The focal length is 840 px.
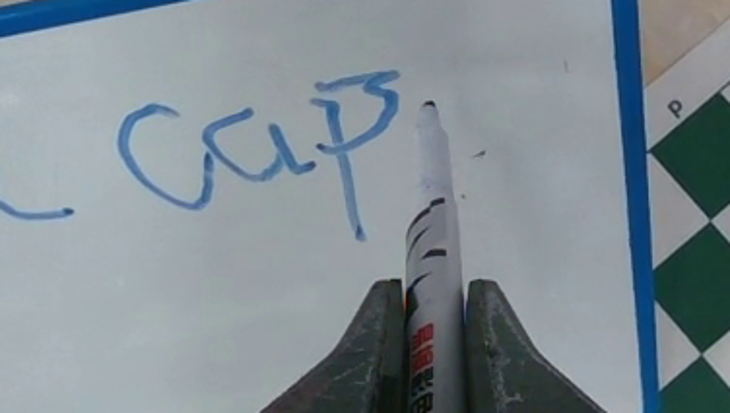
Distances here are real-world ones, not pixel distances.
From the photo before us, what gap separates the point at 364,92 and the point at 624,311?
102 millimetres

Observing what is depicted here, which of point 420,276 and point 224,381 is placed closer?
point 420,276

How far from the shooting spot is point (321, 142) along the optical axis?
0.664ft

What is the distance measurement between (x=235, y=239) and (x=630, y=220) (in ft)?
0.340

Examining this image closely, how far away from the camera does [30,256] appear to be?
239mm

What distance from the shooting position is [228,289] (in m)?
0.245

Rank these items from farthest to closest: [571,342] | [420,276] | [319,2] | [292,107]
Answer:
[571,342] → [292,107] → [319,2] → [420,276]

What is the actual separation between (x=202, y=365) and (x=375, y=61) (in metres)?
0.131

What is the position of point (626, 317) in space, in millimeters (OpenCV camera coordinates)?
(75, 32, 235)

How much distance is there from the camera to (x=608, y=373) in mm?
254

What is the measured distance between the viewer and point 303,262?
9.26 inches

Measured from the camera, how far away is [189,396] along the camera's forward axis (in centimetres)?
28.5

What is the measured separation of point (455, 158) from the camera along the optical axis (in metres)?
0.201

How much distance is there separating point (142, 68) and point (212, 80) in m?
0.015

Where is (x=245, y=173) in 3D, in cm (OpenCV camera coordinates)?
(-2.9, -0.8, 21.2)

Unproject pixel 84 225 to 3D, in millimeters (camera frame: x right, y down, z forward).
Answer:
(-72, 5, 229)

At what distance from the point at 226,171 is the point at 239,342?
0.072m

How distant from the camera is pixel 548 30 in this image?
0.566ft

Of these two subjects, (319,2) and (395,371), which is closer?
(395,371)

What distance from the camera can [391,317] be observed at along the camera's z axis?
0.119 m

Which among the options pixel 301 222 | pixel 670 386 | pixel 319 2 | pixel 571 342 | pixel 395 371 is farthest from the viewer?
pixel 670 386

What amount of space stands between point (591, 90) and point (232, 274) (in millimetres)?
114
